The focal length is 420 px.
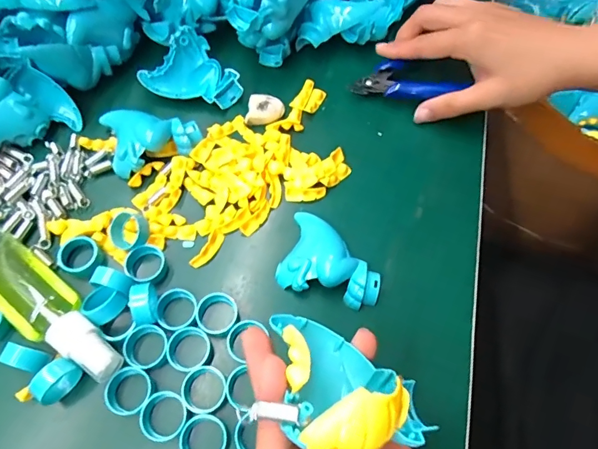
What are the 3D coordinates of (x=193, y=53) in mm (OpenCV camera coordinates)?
(-86, -140, 340)

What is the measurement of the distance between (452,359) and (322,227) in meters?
0.121

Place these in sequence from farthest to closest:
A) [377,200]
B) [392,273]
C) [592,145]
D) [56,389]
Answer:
[592,145] → [377,200] → [392,273] → [56,389]

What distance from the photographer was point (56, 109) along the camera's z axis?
0.324 m

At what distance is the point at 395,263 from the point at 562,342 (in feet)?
0.541

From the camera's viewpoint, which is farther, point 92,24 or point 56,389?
point 92,24

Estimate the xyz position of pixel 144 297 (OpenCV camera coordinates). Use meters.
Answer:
(-0.092, 0.043, 0.248)

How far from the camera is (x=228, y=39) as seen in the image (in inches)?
14.38

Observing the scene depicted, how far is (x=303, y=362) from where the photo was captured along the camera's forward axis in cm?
17.4

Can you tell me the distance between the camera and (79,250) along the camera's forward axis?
0.955ft

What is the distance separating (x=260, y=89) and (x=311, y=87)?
4.6 centimetres

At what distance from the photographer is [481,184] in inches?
12.42

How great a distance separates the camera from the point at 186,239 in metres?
0.292

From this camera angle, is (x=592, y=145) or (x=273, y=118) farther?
(x=592, y=145)

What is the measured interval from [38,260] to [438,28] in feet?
1.090

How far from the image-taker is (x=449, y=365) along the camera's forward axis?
0.883 ft

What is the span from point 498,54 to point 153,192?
265mm

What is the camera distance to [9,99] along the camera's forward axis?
0.298 meters

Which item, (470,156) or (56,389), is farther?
(470,156)

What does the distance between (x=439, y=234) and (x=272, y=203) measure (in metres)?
0.124

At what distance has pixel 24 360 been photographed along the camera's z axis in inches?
9.17

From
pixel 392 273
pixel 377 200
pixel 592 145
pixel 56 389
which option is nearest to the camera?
pixel 56 389

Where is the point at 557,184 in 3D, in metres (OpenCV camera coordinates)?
(0.276, -0.042, 0.445)
